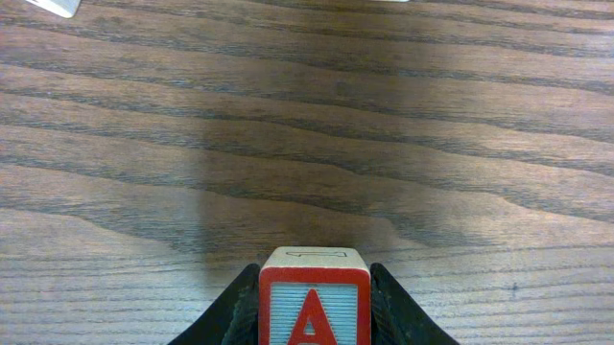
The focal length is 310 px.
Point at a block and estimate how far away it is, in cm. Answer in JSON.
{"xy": [314, 311], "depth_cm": 7.6}
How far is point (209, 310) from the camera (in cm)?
6.9
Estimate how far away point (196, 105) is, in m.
0.106
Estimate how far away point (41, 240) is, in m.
0.105
